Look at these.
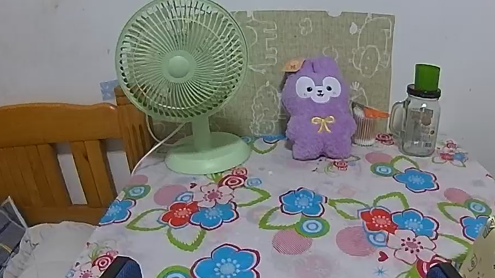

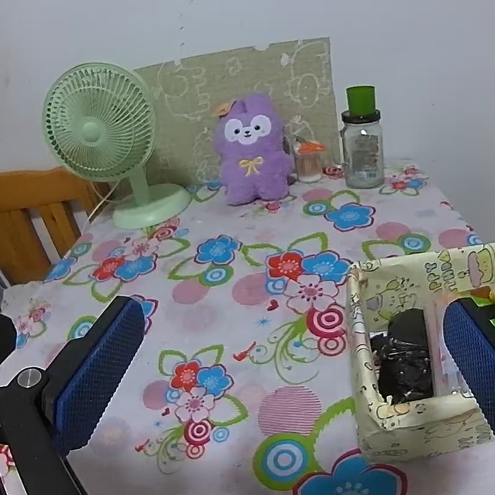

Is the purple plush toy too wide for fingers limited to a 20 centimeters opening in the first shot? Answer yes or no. No.
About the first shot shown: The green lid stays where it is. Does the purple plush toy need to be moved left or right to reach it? right
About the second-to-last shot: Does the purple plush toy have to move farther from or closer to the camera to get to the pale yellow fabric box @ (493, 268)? closer
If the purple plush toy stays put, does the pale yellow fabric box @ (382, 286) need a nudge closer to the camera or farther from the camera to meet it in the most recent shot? farther
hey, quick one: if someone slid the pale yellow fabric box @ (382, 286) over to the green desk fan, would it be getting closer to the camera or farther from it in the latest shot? farther
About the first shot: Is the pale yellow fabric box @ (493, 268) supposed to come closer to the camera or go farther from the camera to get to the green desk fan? farther
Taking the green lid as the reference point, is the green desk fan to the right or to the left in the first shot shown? left
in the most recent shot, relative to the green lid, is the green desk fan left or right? left
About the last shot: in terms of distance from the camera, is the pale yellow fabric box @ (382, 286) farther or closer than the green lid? closer
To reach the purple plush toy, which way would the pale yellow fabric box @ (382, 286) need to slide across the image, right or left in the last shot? left
